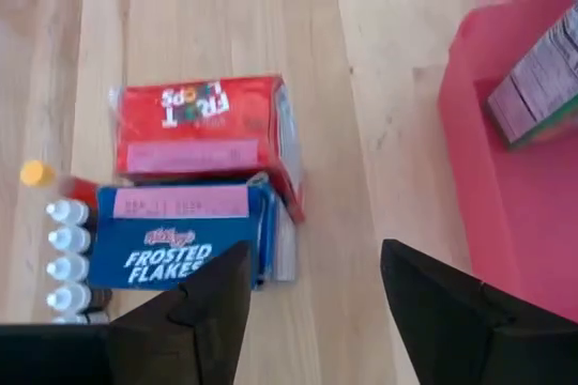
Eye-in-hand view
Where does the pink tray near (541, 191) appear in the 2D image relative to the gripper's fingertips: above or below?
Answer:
In the 2D image, the pink tray near (541, 191) is above the gripper's fingertips.
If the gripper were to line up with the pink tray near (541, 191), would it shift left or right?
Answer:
Hmm, right.
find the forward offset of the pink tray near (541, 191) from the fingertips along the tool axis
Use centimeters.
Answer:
Around 12.1 cm forward.
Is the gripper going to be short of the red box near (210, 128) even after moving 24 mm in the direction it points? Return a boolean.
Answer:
True
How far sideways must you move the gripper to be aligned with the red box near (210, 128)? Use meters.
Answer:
It's 0.039 m to the left.
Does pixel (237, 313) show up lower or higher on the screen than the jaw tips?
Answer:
Pixel (237, 313) is lower in the photo.
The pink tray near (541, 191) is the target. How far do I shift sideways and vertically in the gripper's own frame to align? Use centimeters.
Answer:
You'd move 16.3 cm to the right and 2.4 cm down.
